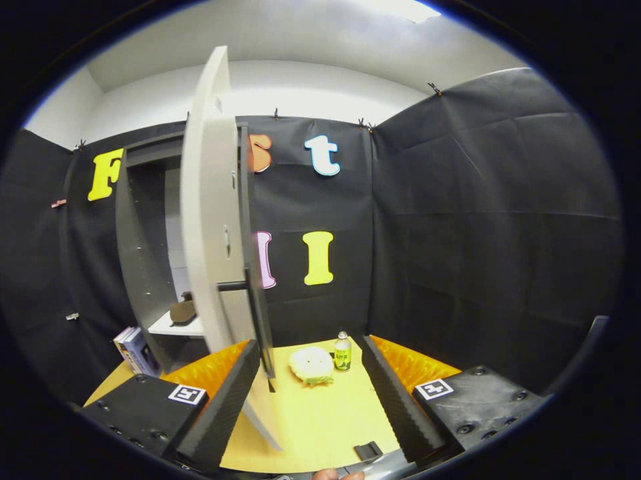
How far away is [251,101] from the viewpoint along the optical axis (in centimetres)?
97.7

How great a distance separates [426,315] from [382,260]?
16.33 inches

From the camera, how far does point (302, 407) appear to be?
47.4 cm

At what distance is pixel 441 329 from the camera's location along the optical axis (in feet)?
2.482

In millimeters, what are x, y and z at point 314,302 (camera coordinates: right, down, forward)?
(-27, 371, 1094)

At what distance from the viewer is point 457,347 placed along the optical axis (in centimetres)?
65.7

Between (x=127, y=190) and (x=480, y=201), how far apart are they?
110.2cm

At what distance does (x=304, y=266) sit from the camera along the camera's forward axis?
1071 mm

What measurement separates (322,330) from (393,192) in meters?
0.925

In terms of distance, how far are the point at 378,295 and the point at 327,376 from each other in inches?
25.72

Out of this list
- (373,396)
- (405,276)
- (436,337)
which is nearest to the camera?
(373,396)

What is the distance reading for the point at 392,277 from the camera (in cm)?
107.8

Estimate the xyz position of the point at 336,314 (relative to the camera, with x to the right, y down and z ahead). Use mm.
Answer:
(93, 467, 1136)

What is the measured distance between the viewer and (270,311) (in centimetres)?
101.9

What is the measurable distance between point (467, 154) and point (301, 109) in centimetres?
94.9

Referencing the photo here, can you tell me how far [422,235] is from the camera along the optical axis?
88.8 centimetres

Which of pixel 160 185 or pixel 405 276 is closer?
pixel 160 185

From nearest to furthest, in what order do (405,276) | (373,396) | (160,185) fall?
(373,396) → (160,185) → (405,276)

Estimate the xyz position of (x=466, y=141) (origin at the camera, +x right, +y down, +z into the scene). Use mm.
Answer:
(547, -425, 602)

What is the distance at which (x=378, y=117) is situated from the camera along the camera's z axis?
1.225 m

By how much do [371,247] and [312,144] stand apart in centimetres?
71.9

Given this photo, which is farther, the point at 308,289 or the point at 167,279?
the point at 308,289

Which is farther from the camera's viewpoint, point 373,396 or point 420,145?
point 420,145
